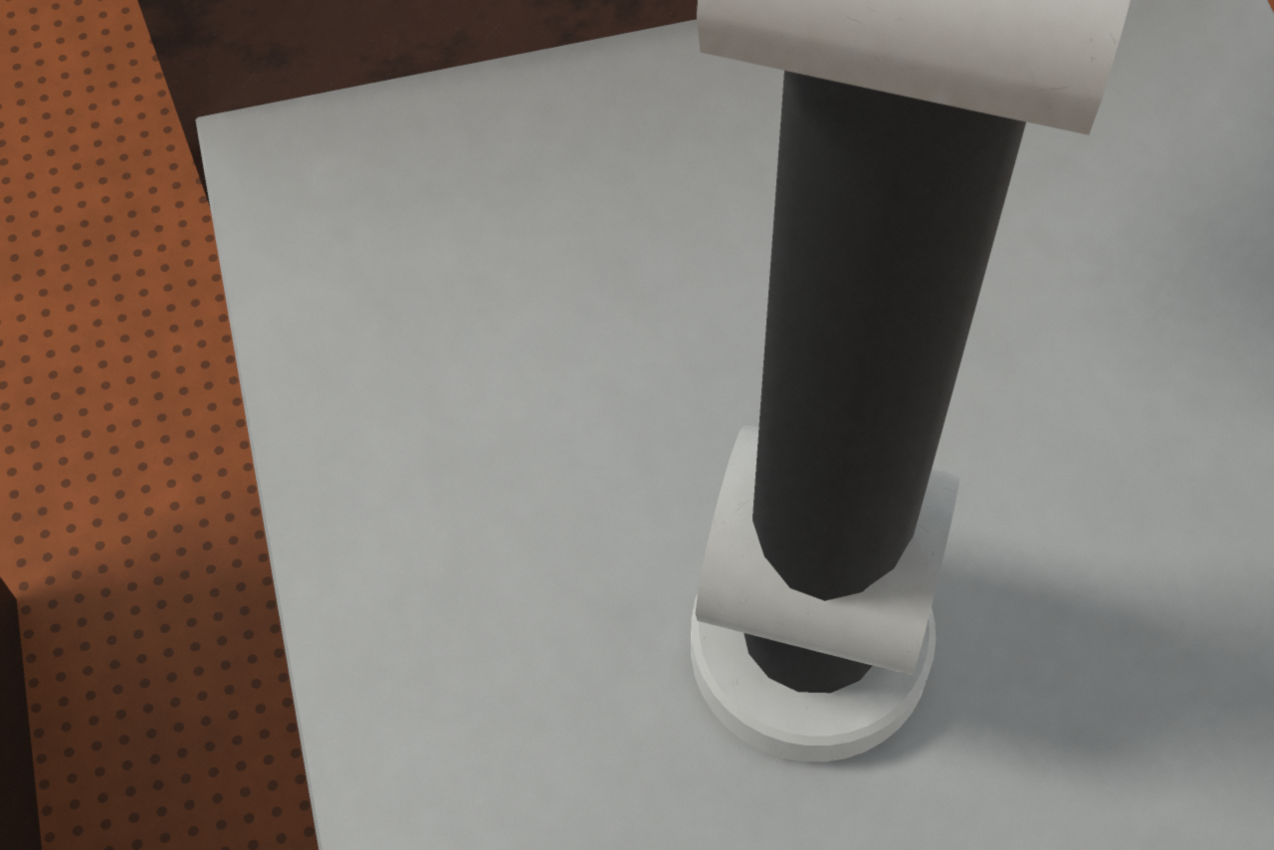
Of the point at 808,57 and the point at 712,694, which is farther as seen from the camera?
the point at 712,694

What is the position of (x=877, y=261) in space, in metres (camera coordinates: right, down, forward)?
(0.079, -0.054, 0.653)

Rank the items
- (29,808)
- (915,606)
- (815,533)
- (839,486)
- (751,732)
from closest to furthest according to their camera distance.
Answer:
(839,486), (815,533), (915,606), (751,732), (29,808)

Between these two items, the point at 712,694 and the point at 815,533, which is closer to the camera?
the point at 815,533

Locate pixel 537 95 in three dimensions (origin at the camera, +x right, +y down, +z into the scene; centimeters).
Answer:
(-6.5, -21.7, 130.1)

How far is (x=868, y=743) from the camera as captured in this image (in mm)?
1070

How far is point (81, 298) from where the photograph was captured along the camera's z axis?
201.9 centimetres

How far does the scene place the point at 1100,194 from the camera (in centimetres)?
125.9

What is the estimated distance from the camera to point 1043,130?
4.210 feet

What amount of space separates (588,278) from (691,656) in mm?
262

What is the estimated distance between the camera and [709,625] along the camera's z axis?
1.084 m

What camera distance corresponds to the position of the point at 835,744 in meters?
1.056

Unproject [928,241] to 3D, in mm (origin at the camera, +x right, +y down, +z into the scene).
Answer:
(94, -59, 642)

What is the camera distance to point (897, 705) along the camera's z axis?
106.2cm

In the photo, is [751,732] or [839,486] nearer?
[839,486]

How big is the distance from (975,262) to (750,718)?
0.440m

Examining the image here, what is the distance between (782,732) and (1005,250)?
363 mm

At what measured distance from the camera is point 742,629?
3.244 ft

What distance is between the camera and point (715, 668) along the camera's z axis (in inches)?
42.22

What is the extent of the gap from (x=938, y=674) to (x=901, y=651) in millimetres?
159

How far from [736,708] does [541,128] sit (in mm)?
427

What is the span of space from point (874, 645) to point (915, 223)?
0.371 m

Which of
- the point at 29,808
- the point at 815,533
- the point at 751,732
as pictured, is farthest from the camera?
the point at 29,808
